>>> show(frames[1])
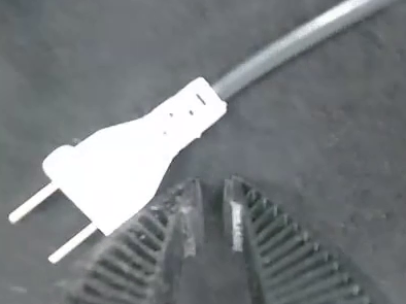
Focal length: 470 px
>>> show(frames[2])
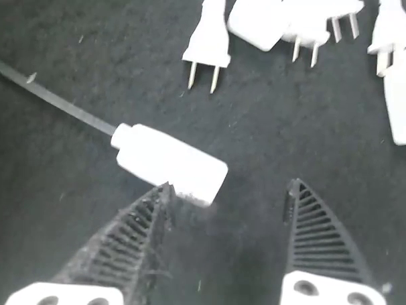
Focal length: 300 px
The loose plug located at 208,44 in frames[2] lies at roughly 0.159 m from the camera.
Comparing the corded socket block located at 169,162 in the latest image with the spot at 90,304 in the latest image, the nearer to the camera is the spot at 90,304 in the latest image.
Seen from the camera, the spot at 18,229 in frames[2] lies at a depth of 0.155 m.
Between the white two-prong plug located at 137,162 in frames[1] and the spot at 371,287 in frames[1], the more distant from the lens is the white two-prong plug located at 137,162 in frames[1].
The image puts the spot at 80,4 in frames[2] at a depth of 0.164 m.
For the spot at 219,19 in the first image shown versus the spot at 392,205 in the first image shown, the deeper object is the spot at 392,205 in the first image shown.
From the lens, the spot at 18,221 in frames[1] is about 0.117 m away.
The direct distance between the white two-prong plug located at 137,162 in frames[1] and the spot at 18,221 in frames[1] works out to 0.032 m.
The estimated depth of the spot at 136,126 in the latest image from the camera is 0.153 m.
